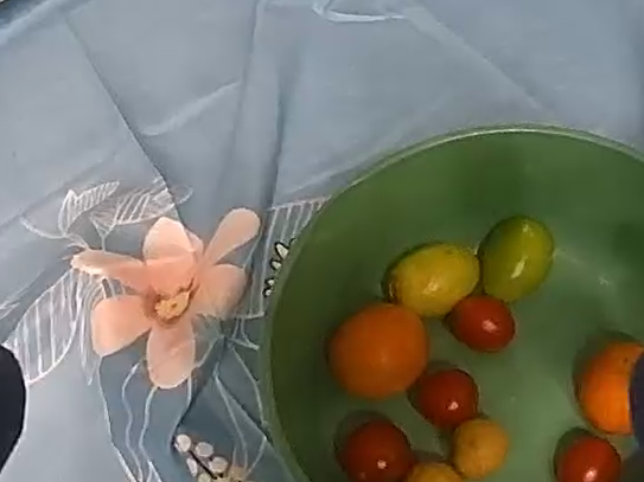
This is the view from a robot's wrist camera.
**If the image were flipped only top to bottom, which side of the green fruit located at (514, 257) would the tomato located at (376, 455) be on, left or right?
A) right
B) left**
B

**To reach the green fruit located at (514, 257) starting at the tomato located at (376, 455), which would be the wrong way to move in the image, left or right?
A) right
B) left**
B

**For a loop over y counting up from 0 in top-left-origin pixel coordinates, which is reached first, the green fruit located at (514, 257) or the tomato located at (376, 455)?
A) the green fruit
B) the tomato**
A

